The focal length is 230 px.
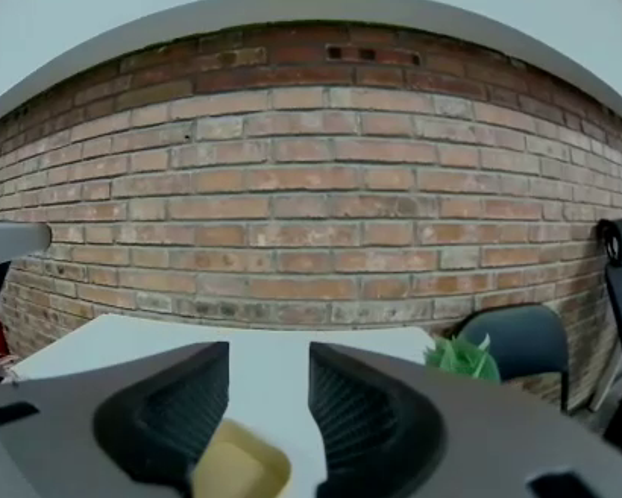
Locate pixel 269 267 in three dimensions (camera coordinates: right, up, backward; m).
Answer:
(-0.087, -0.041, -0.474)

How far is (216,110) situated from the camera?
0.411 m

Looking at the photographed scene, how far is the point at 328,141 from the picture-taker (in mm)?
439

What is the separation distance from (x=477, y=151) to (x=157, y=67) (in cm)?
78.8

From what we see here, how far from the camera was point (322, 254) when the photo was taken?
0.476 metres

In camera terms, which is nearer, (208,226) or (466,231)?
(208,226)

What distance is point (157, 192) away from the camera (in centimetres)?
43.0

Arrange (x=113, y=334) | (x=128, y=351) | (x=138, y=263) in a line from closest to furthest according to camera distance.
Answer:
(x=128, y=351) → (x=113, y=334) → (x=138, y=263)

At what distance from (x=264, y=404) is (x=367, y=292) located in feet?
0.995

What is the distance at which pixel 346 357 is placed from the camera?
0.284 feet

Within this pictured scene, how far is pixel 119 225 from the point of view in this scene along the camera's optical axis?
435 millimetres

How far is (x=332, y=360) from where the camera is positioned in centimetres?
9.0

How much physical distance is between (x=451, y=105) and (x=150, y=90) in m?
0.708

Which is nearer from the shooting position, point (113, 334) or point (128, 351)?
point (128, 351)

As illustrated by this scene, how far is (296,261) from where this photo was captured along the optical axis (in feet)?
1.560

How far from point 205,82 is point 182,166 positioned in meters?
0.200

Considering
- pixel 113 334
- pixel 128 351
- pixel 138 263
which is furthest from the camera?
pixel 138 263

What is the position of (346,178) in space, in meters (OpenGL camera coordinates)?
(0.075, 0.141, -0.454)

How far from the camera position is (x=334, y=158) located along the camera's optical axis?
44.5 cm

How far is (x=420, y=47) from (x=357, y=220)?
17.52 inches

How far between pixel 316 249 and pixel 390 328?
0.819ft

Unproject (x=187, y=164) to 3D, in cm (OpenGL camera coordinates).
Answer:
(-26.3, 18.2, -42.6)
